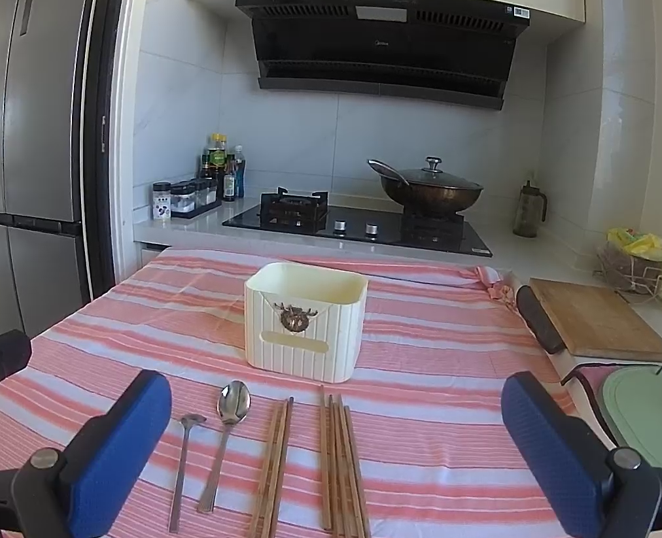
the point at (226, 261) distance from lens (mm): 964
depth margin the point at (208, 78) over the point at (256, 15) (mm): 229
the point at (59, 426) distance from viewpoint (mm): 380
the point at (477, 348) depth from viewpoint (mm): 652
the point at (265, 482) camera distance (mm): 365
the point at (596, 118) distance to camera (mm): 861
range the point at (208, 78) to the point at (59, 426) (mm): 1318
